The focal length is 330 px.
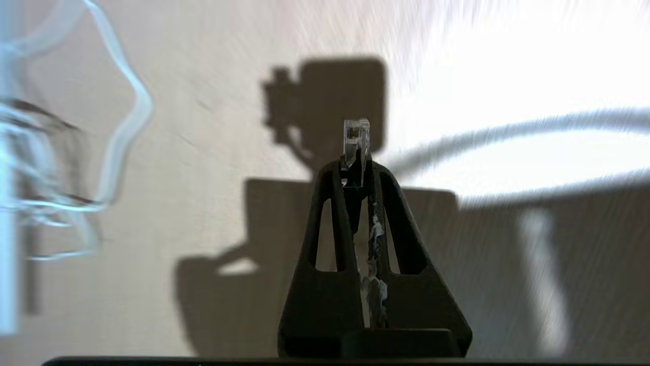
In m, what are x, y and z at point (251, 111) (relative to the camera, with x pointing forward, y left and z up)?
(0.198, 0.044, 0.046)

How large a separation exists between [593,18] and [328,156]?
0.13 m

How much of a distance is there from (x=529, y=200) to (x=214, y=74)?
187 millimetres

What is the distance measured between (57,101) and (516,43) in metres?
0.30

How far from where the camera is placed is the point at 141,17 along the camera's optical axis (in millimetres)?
209

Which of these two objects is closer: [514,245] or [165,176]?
[514,245]

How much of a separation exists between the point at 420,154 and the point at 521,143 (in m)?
0.05

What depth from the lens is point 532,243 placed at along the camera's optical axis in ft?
0.53

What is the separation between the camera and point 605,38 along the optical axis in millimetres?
139

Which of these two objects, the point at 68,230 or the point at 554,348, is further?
the point at 68,230

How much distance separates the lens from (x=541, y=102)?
0.15m

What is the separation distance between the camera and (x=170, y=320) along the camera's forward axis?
24.9cm

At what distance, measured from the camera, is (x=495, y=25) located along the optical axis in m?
0.15

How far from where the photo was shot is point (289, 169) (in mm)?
197

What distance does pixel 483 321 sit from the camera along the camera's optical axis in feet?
0.57

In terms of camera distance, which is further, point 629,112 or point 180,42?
point 180,42

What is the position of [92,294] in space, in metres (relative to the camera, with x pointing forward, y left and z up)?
(0.272, 0.194, -0.088)
